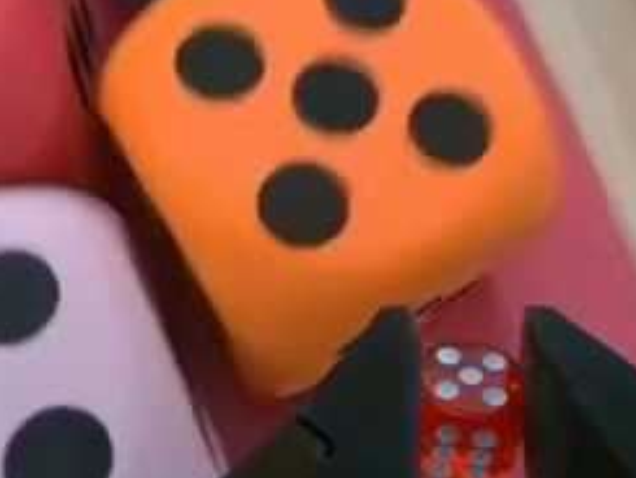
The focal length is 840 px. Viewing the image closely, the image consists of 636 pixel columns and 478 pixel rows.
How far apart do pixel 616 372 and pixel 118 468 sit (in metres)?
0.090

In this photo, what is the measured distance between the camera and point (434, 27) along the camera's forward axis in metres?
0.170

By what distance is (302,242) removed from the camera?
0.512ft

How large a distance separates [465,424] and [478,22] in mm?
98

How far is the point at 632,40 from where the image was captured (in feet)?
0.863

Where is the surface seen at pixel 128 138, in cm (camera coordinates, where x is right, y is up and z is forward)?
(-3.6, 1.9, 16.5)

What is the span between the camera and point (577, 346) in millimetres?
90

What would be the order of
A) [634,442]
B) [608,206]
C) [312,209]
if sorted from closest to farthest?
[634,442] < [312,209] < [608,206]

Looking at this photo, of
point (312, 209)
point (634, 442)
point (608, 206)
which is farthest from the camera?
point (608, 206)

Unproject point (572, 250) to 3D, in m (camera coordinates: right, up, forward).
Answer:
(0.074, -0.003, 0.240)

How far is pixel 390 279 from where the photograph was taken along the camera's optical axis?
15.9 cm

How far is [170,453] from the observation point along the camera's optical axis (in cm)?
14.7

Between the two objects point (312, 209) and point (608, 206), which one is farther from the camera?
point (608, 206)

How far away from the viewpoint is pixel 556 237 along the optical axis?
0.241 metres

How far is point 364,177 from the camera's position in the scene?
16.0 centimetres

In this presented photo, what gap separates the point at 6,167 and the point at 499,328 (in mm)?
133

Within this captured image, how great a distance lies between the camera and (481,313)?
0.233m

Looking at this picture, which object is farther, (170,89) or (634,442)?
(170,89)

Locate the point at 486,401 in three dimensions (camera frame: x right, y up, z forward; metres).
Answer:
(0.021, -0.020, 0.104)

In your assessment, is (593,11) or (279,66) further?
(593,11)

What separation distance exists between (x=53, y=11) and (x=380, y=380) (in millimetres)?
126

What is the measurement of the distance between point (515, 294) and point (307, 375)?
8.7cm

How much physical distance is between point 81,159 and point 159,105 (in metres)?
0.028
